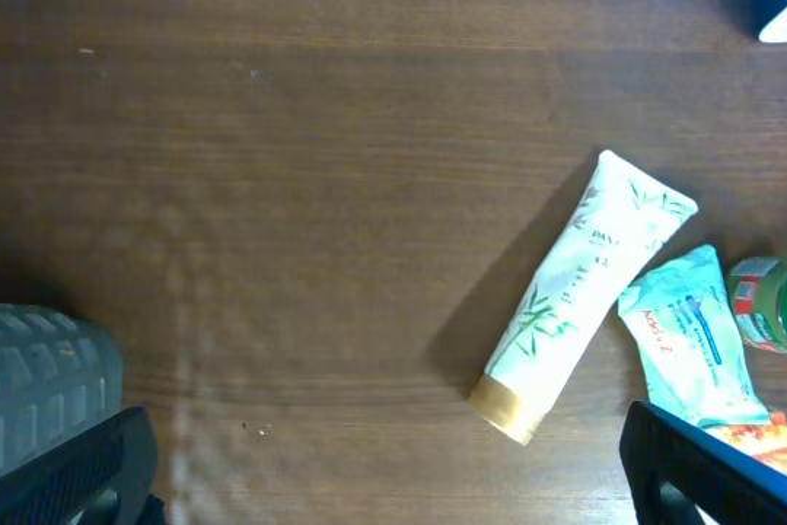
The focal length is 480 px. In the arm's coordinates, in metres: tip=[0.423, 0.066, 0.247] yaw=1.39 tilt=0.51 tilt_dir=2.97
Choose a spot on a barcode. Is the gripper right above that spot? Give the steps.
Barcode: pixel (745, 286)
Where the gripper would land: (392, 327)
Gap right in the picture ≈ 0.243 m
Gap up in the picture ≈ 0.032 m
Picture right, in the arm's axes = (cos(yaw), sin(yaw)) = (cos(1.39), sin(1.39)) = (0.180, 0.984)
Picture up, in the arm's axes = (-sin(yaw), cos(yaw)) = (-0.984, 0.180)
Move = gap right * picture right + gap up * picture up = 0.243 * (0.180, 0.984) + 0.032 * (-0.984, 0.180) = (0.012, 0.245) m
Target = tip + move = (0.423, 0.066) + (0.012, 0.245) = (0.435, 0.311) m
Length of the move = sqrt(0.012^2 + 0.245^2) = 0.245 m
Lined up (within 0.02 m)? 0.245 >= 0.02, so no
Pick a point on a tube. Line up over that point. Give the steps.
Tube: pixel (631, 212)
Where the gripper would land: (392, 327)
Gap right in the picture ≈ 0.167 m
Gap up in the picture ≈ 0.083 m
Picture right, in the arm's axes = (cos(yaw), sin(yaw)) = (cos(1.39), sin(1.39)) = (0.180, 0.984)
Picture up, in the arm's axes = (-sin(yaw), cos(yaw)) = (-0.984, 0.180)
Move = gap right * picture right + gap up * picture up = 0.167 * (0.180, 0.984) + 0.083 * (-0.984, 0.180) = (-0.052, 0.179) m
Target = tip + move = (0.423, 0.066) + (-0.052, 0.179) = (0.371, 0.245) m
Length of the move = sqrt((-0.052)^2 + 0.179^2) = 0.186 m
Lined up already (within 0.02 m)? 0.186 >= 0.02, so no
